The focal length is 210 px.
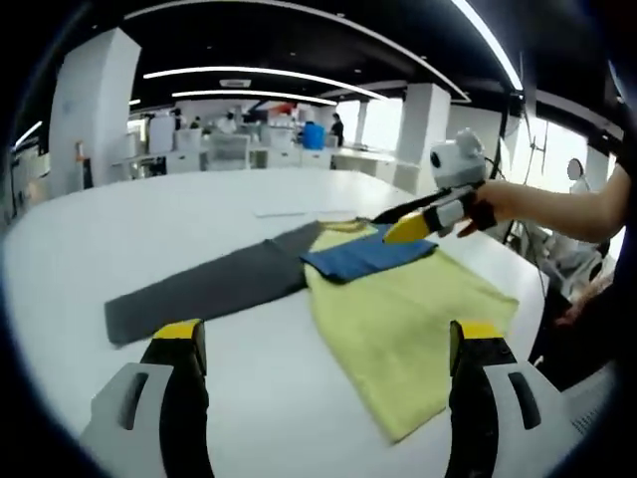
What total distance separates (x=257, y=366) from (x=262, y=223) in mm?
335

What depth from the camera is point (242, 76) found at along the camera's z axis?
12.740 feet

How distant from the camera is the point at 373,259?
0.382 m

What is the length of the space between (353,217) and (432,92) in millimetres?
4168

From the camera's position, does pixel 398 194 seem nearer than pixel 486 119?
Yes

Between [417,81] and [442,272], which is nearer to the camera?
[442,272]

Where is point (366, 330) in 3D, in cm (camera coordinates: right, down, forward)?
(4.8, 11.5, 23.6)

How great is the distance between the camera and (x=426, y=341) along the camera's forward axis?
0.223 metres

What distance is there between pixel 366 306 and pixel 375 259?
0.126 m

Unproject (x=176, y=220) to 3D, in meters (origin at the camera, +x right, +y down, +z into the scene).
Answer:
(-0.363, -0.037, 0.416)

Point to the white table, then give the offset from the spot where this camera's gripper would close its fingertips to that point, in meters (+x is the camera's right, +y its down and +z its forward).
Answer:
(150, 220), offset (-0.444, -0.089, 0.271)

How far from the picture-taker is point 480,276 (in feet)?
1.208

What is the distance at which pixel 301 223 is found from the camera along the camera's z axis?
48.9 cm

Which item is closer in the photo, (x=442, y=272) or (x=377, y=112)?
(x=442, y=272)

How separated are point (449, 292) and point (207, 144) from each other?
2352 mm

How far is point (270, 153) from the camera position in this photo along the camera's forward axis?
218.2cm

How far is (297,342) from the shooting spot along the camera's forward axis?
8.49 inches

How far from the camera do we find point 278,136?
7.099ft
